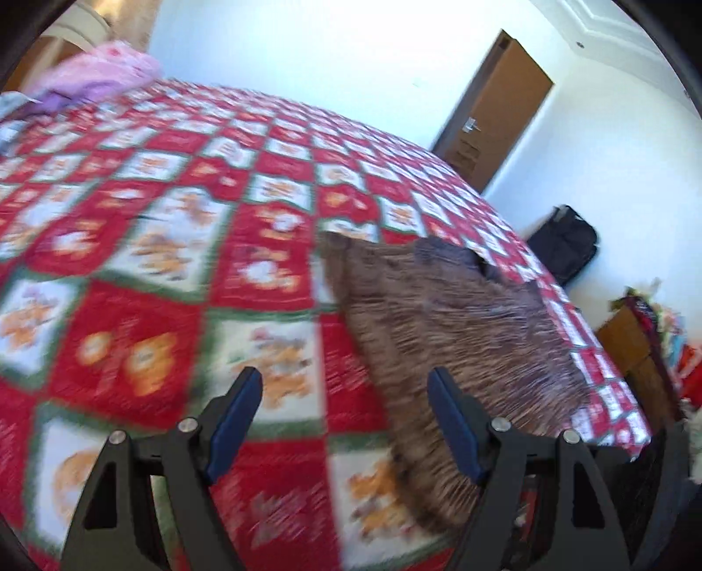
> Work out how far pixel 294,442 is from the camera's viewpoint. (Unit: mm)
Close to 136mm.
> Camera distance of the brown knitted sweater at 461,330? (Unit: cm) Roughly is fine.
It's 24cm away.
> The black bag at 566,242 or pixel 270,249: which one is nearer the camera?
I'd say pixel 270,249.
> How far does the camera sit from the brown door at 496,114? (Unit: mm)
1725mm, roughly.
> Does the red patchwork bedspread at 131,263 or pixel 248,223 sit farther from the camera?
Pixel 248,223, I'd say.
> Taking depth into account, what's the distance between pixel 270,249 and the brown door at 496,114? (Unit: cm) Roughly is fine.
Roughly 265cm in a straight line.
